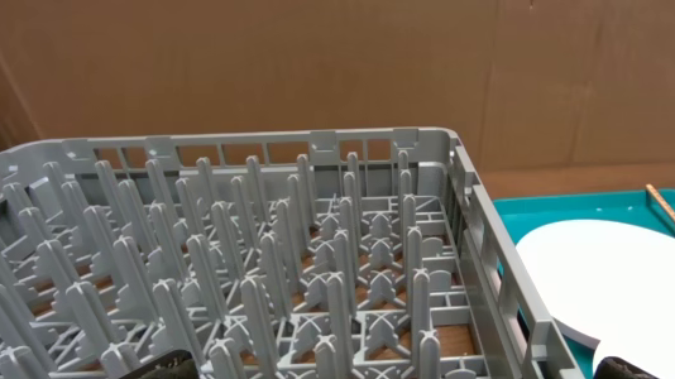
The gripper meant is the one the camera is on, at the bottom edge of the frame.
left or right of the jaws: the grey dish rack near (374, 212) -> Left
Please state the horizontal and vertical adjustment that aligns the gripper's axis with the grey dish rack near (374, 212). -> Left: 25 millimeters, down: 116 millimeters
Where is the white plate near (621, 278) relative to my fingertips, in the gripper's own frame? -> Right: 211 millimeters, down: 139 millimeters, forward: 254 millimeters
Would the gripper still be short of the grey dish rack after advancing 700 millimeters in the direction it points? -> No
